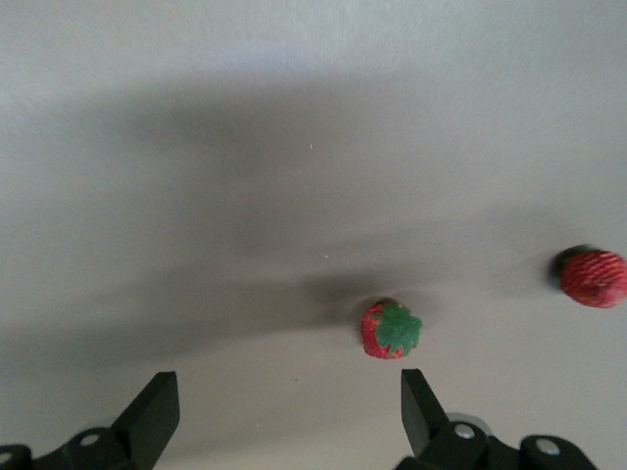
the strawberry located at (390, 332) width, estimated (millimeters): 30
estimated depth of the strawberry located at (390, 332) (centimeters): 19
